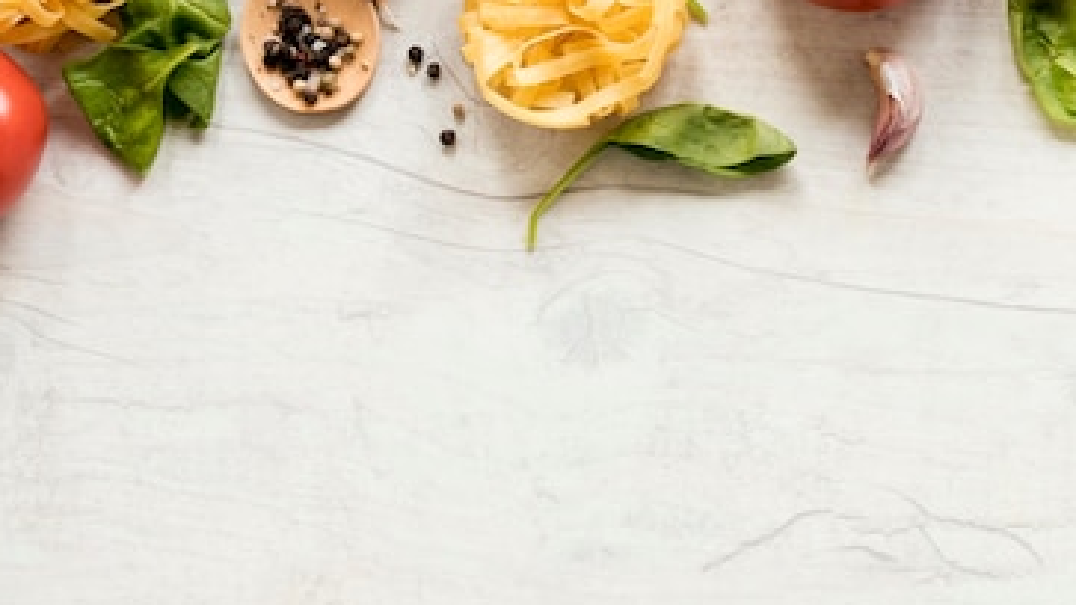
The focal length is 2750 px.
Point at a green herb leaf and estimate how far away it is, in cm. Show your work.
Location: (680, 146)
Edges: (532, 209), (778, 129)
Size in the image = sqrt((778 - 532)**2 + (209 - 129)**2) = 259 px
Real size ~ 8.0 cm
Depth = focal length * real size / size in the image = 2750 * 8.0 / 259 = 84.9 cm
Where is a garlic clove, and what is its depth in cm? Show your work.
Location: (893, 108)
Edges: (887, 164), (896, 51)
Size in the image = sqrt((896 - 887)**2 + (164 - 51)**2) = 113 px
Real size ~ 3.5 cm
Depth = focal length * real size / size in the image = 2750 * 3.5 / 113 = 85.2 cm
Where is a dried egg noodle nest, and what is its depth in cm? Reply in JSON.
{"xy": [570, 13], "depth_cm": 82.6}
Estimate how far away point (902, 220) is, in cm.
86.0
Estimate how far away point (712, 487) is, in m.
0.858
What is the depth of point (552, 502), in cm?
85.8
